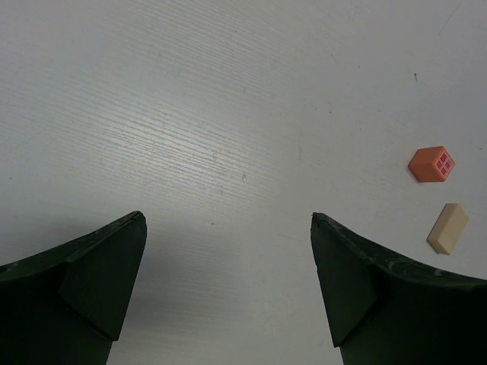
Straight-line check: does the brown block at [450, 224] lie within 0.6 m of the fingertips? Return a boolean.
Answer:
true
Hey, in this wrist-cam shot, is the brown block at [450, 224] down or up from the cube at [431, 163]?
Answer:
down
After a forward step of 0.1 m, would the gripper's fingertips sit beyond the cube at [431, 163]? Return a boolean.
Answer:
false
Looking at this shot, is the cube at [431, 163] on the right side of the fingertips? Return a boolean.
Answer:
true
